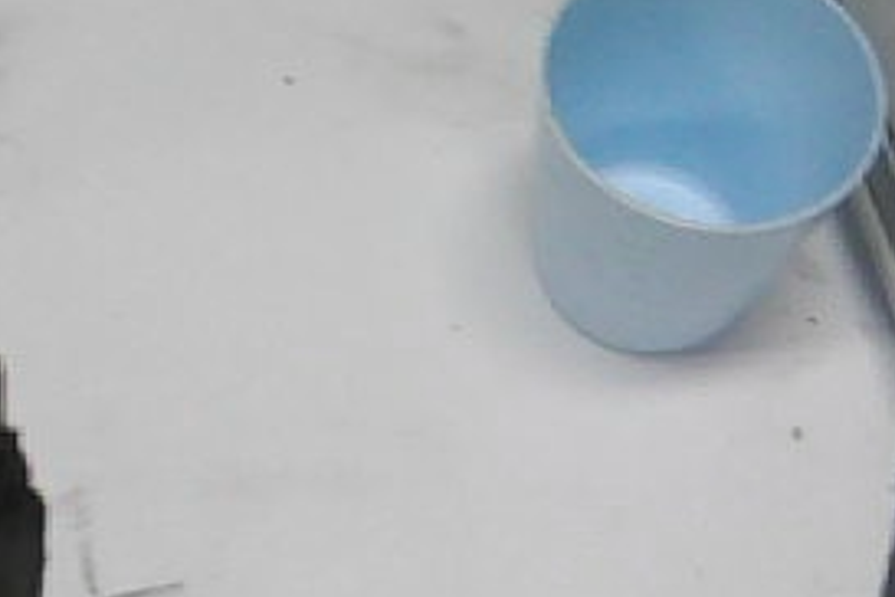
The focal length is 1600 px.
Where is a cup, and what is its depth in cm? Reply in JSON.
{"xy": [713, 93], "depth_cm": 40.2}
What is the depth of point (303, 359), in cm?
39.1
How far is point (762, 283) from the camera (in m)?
0.369
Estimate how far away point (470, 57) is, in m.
0.449
